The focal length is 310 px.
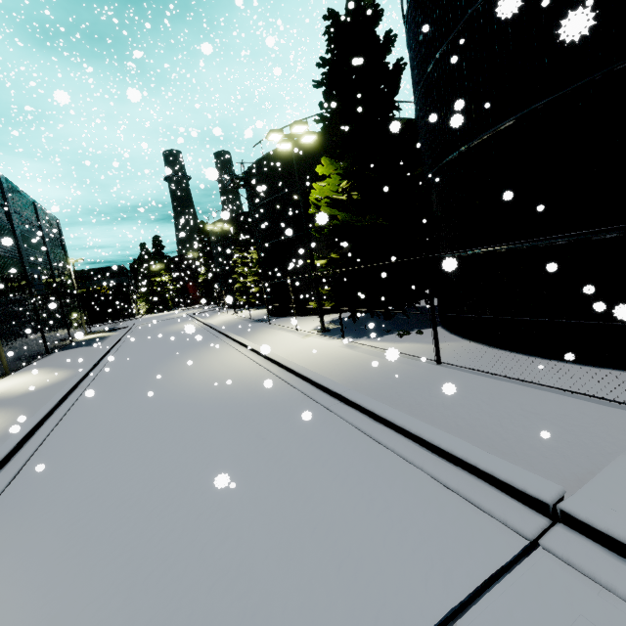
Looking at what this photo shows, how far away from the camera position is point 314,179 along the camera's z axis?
21.4 metres

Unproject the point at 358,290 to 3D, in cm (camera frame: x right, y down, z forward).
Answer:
(230, -111, 1580)

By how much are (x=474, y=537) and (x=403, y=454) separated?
1.65 meters

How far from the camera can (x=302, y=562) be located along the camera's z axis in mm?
3604

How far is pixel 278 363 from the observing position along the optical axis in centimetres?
1159

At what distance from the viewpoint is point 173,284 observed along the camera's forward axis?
7194 cm

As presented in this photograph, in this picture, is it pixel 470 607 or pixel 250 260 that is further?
pixel 250 260

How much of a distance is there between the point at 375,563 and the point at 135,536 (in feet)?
11.1

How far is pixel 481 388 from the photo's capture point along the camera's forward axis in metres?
6.97

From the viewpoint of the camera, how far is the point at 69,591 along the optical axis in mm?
3744

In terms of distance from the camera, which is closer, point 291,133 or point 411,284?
point 291,133

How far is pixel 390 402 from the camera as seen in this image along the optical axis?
760 centimetres

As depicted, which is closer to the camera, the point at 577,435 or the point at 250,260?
the point at 577,435

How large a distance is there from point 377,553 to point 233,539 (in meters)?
1.86

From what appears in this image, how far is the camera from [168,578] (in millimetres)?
3680

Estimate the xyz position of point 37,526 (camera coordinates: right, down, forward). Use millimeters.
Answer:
(-4405, 3419, 5008)

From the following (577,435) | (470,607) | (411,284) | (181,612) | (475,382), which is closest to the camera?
(470,607)

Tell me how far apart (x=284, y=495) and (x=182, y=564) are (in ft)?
4.97

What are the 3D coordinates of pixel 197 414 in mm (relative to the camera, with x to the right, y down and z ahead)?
(-3159, 2759, 8531)

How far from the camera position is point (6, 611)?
361 centimetres

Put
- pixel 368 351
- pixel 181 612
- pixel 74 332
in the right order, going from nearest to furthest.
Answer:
pixel 181 612
pixel 368 351
pixel 74 332

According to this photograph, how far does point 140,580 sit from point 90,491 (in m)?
2.85

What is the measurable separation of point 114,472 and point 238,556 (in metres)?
3.89
